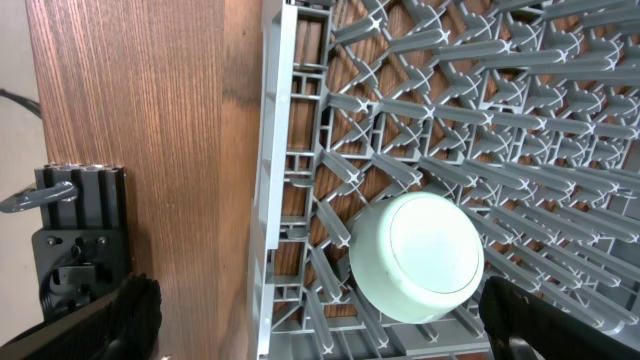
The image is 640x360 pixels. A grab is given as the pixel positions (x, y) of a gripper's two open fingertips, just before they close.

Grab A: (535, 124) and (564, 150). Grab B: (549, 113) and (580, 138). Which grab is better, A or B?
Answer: B

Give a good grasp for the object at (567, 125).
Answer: [[562, 141], [569, 109]]

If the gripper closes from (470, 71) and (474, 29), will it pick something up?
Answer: Yes

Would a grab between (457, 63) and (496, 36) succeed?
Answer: Yes

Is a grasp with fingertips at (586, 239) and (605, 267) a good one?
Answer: No

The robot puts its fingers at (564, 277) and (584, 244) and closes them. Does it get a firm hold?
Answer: No

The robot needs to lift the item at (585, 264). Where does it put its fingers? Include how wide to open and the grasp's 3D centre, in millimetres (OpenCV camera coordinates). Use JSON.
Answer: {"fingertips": [[576, 276], [591, 256]], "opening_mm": 30, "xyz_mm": [324, 105, 394]}

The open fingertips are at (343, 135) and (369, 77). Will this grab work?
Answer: Yes

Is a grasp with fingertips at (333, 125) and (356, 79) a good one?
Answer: Yes

